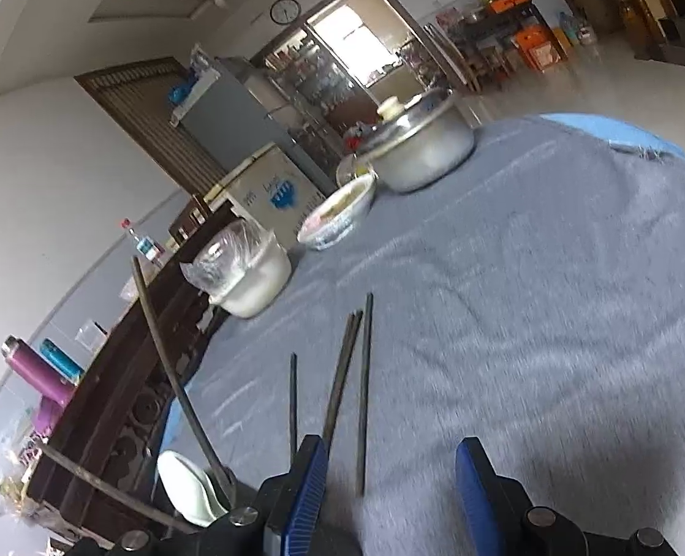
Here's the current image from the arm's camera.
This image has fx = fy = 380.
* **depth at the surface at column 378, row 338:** 36 centimetres
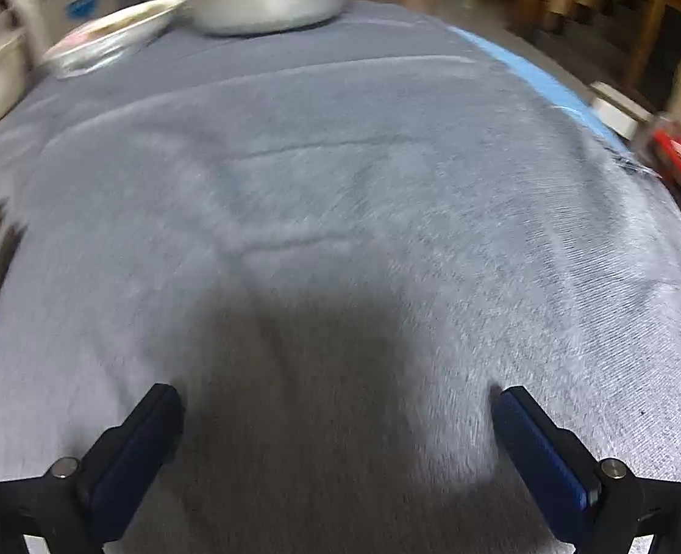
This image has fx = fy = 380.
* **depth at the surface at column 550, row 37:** 197 centimetres
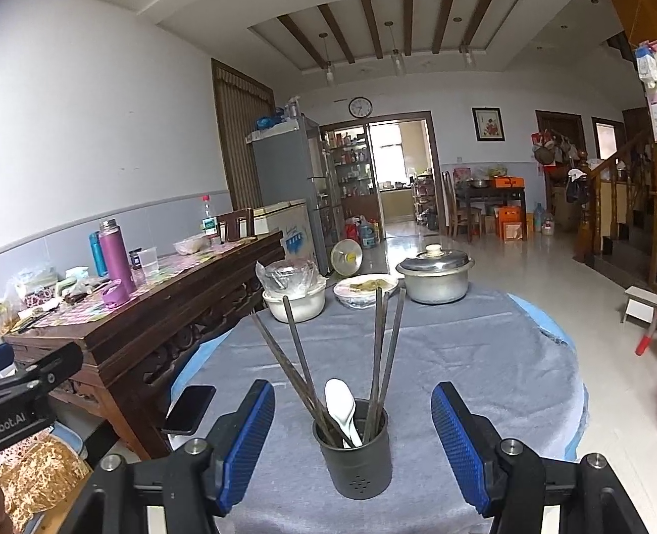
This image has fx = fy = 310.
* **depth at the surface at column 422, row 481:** 29 centimetres
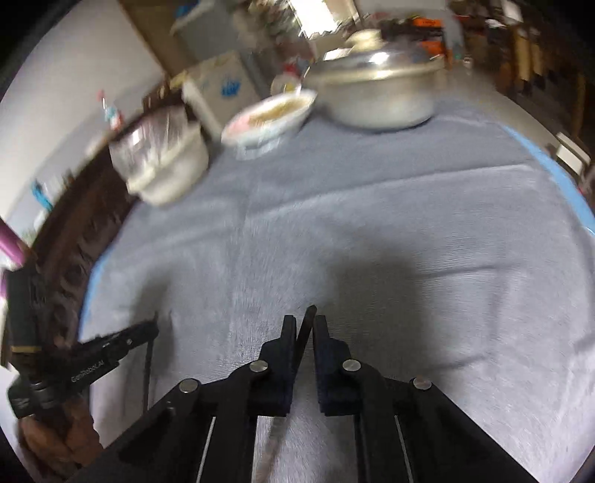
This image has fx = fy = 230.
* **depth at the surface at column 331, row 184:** 23 centimetres
